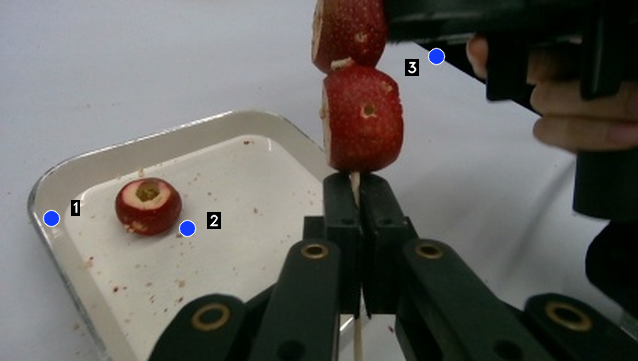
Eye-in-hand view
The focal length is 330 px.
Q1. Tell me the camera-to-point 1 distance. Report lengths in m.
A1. 0.150

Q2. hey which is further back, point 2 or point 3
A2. point 3

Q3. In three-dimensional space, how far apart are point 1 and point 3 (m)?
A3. 0.479

